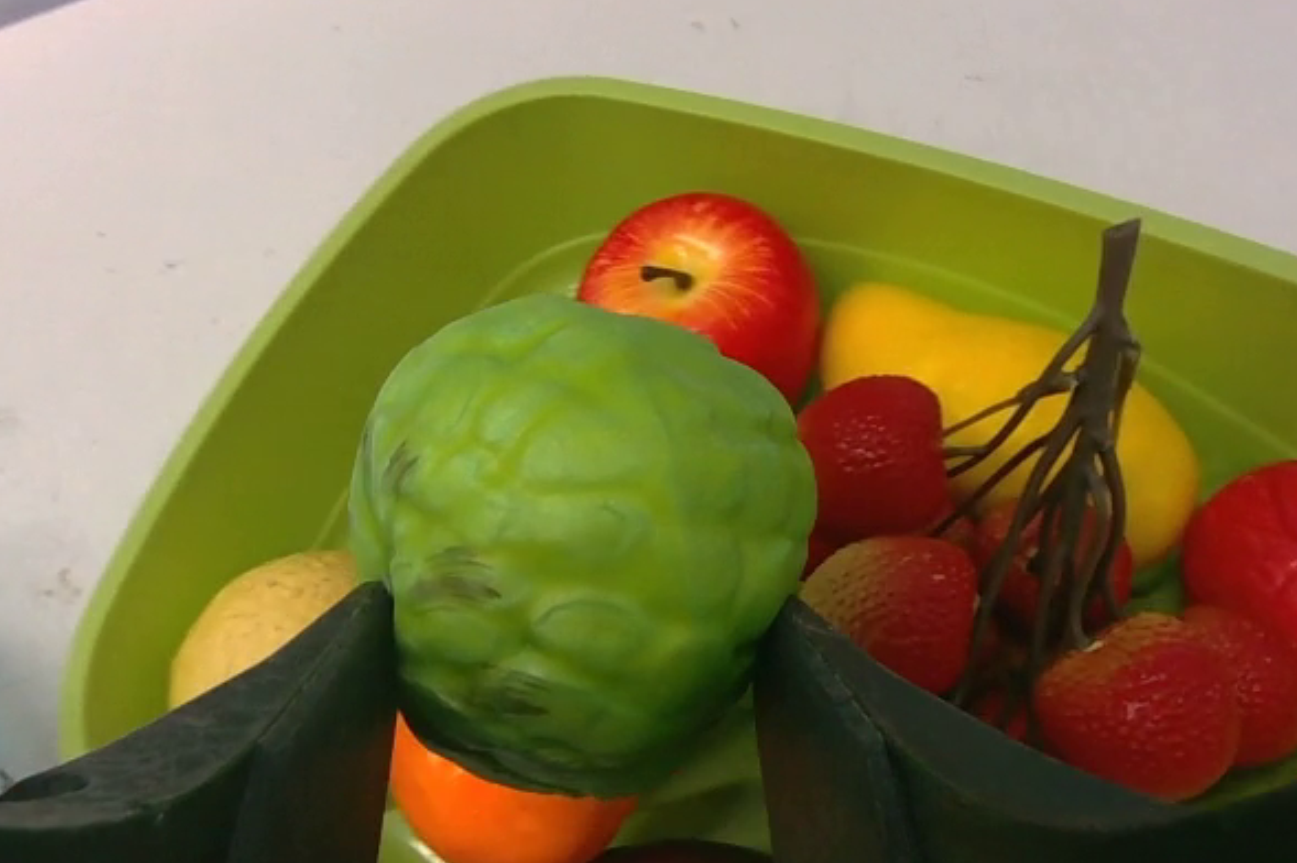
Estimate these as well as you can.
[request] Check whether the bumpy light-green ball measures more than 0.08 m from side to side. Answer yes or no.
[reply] no
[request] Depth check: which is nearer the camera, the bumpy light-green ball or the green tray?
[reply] the bumpy light-green ball
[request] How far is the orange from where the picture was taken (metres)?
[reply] 0.241 m
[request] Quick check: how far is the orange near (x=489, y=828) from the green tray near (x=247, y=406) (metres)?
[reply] 0.154 m
